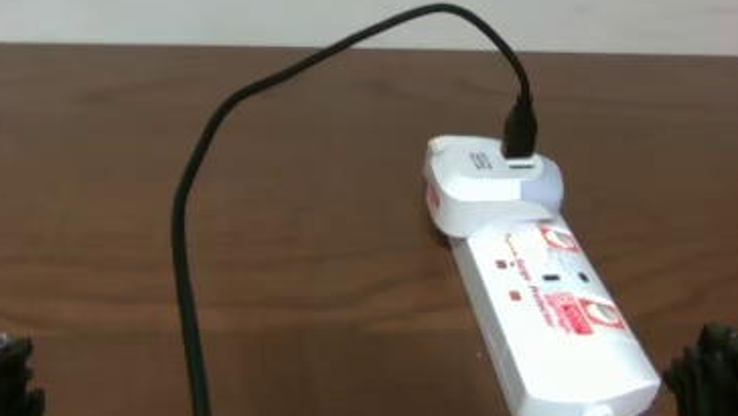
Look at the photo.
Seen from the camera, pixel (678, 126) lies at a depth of 52.3 centimetres.
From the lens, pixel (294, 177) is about 42.9 centimetres away.
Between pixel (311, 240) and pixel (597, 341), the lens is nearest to pixel (597, 341).
